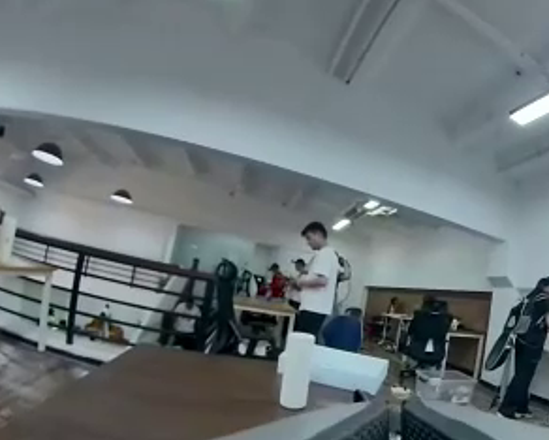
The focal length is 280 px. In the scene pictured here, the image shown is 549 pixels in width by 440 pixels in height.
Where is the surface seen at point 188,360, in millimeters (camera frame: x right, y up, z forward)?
(-295, -428, 889)

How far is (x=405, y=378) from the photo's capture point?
307.1 centimetres

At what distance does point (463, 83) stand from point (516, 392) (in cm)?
338.7

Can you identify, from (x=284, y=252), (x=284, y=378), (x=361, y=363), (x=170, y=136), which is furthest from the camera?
(x=284, y=252)

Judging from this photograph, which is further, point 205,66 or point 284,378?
point 205,66

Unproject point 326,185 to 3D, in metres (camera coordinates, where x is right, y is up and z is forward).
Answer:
(0.531, 0.377, 3.041)

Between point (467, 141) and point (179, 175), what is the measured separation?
5254 millimetres

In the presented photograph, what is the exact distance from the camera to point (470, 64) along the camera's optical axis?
7.321ft

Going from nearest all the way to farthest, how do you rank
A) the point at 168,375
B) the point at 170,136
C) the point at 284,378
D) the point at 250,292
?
the point at 284,378 < the point at 168,375 < the point at 170,136 < the point at 250,292

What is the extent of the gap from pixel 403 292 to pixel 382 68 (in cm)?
444.9

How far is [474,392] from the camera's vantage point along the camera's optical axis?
2556 mm

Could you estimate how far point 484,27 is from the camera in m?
1.591

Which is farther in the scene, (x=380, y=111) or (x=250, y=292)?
(x=250, y=292)

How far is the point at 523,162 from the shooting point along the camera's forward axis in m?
2.712

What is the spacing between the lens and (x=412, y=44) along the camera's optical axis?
93.72 inches

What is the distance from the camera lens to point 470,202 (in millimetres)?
3045

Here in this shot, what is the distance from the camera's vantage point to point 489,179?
3139mm

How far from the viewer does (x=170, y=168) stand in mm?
6109

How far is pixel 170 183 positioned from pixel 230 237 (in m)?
1.623

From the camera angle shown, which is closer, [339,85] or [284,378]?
[284,378]

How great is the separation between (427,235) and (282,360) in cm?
527.5

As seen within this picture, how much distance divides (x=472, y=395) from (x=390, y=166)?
3083 millimetres

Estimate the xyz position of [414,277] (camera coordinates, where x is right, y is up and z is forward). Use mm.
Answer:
(2822, -1171, 5262)
